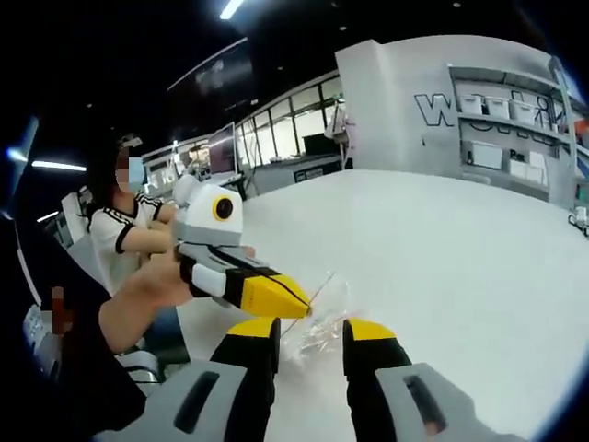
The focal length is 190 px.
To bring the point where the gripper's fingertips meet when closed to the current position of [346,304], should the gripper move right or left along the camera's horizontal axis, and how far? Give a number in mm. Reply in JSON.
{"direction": "right", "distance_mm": 43}

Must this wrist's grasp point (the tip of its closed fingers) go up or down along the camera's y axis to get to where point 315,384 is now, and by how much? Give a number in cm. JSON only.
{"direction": "down", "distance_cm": 9.5}

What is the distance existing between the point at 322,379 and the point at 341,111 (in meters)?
3.079

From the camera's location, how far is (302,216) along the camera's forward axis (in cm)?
57.8

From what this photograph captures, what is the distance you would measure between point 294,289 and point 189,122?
1.037m

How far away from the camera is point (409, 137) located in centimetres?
205.9

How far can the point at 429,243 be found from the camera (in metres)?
0.333

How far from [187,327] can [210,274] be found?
0.171 metres

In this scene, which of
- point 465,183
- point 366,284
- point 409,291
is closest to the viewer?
point 409,291

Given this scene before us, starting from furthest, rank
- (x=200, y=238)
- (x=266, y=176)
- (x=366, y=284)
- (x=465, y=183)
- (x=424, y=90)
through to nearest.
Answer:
(x=266, y=176) → (x=424, y=90) → (x=465, y=183) → (x=366, y=284) → (x=200, y=238)

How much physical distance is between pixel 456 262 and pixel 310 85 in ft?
14.225

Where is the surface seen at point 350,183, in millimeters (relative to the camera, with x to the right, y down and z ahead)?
(216, -225, 914)

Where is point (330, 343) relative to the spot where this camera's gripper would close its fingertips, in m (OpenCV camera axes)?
(0.017, 0.072, 0.063)

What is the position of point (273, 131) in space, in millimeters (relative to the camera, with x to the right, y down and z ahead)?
(-853, -2616, 4638)

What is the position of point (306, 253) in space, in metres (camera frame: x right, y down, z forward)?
(0.000, 0.047, 0.381)

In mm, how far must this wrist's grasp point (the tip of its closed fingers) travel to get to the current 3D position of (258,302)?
47

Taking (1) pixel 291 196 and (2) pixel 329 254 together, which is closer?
(2) pixel 329 254

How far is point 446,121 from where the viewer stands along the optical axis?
160.0cm

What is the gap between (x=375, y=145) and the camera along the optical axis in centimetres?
243.5

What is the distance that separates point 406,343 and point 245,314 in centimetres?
21.3

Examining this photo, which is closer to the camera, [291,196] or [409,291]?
[409,291]

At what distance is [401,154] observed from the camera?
7.328 feet

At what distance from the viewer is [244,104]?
0.638 meters

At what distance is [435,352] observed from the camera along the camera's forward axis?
14.1 centimetres

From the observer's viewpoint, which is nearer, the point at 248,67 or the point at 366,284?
the point at 366,284

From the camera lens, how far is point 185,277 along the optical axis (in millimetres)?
164

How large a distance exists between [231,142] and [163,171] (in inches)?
208.67
